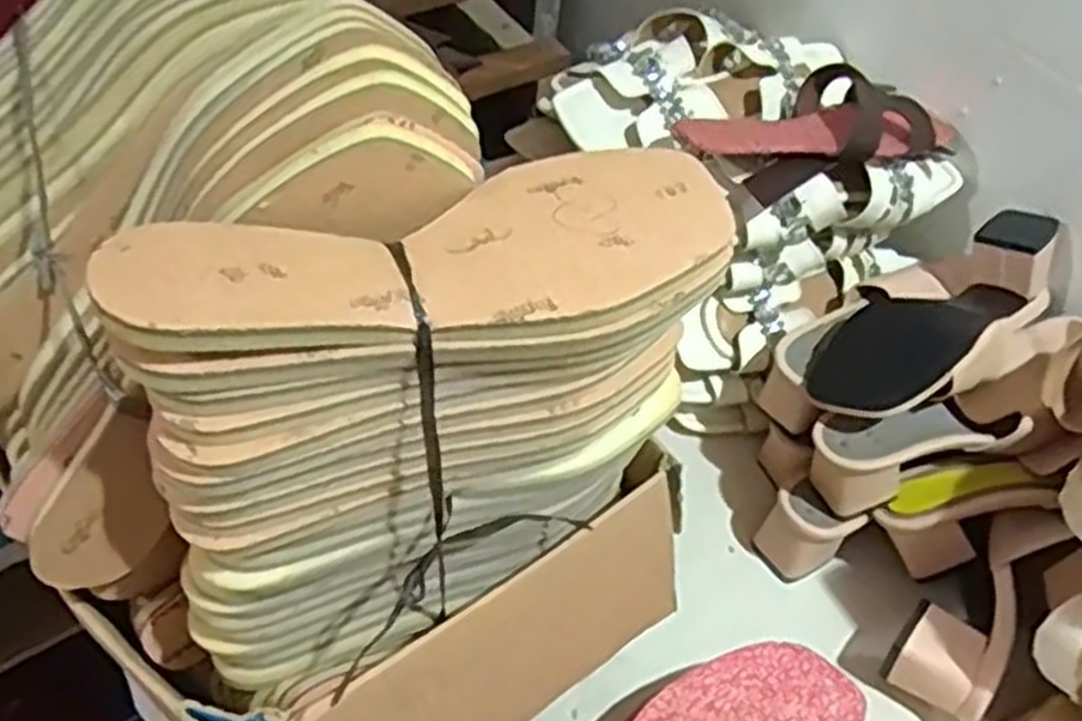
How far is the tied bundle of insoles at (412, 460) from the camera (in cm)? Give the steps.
Opposite edges: (146, 433), (729, 263)
True size ≈ 27.3 cm
Size in the image = √((729 − 146)² + (433 − 263)²) = 607 px
Focal length ≈ 920 px
Depth = focal length × true size ÷ size in the image = 920 × 27.3 ÷ 607 = 41.4 cm
